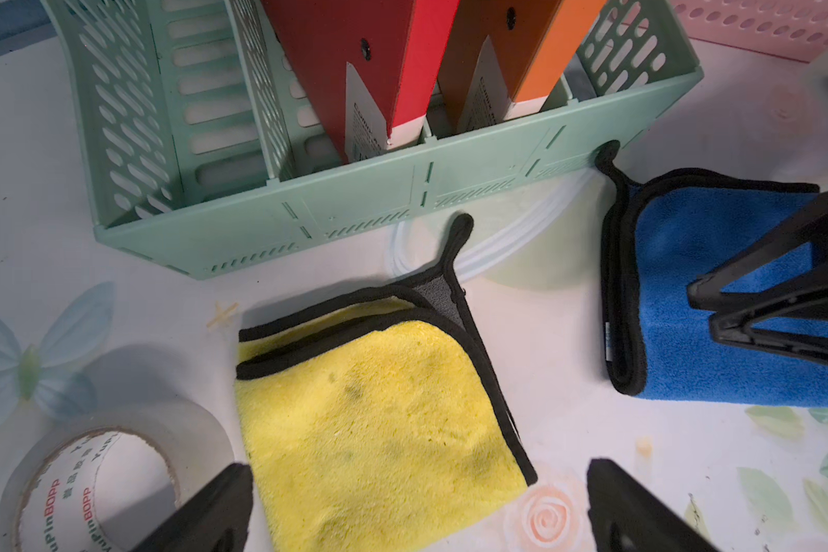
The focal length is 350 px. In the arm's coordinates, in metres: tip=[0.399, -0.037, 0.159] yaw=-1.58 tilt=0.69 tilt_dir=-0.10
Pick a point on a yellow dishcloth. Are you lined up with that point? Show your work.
Yellow dishcloth: pixel (373, 421)
Where the gripper would land, going straight down: (407, 394)
Error right in the image ≈ -0.020 m
Error up in the image ≈ -0.014 m
Image right, in the arm's axes = (cos(yaw), sin(yaw)) = (cos(-1.58), sin(-1.58)) = (-0.009, -1.000)
Image up, in the arm's axes = (-sin(yaw), cos(yaw)) = (1.000, -0.009)
Move = error right * image right + error up * image up = -0.020 * (-0.009, -1.000) + (-0.014) * (1.000, -0.009) = (-0.014, 0.020) m
Goal = tip + move = (0.399, -0.037) + (-0.014, 0.020) = (0.385, -0.017) m
Distance to move = sqrt((-0.014)^2 + 0.020^2) = 0.024 m
Lined up (within 0.02 m)? 0.024 >= 0.02, so no
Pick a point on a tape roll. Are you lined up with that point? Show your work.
Tape roll: pixel (38, 480)
Where the gripper would land, going straight down: (407, 394)
Error right in the image ≈ -0.189 m
Error up in the image ≈ -0.035 m
Image right, in the arm's axes = (cos(yaw), sin(yaw)) = (cos(-1.58), sin(-1.58)) = (-0.009, -1.000)
Image up, in the arm's axes = (-sin(yaw), cos(yaw)) = (1.000, -0.009)
Move = error right * image right + error up * image up = -0.189 * (-0.009, -1.000) + (-0.035) * (1.000, -0.009) = (-0.033, 0.189) m
Goal = tip + move = (0.399, -0.037) + (-0.033, 0.189) = (0.366, 0.152) m
Distance to move = sqrt((-0.033)^2 + 0.189^2) = 0.192 m
Lined up (within 0.02 m)? 0.192 >= 0.02, so no
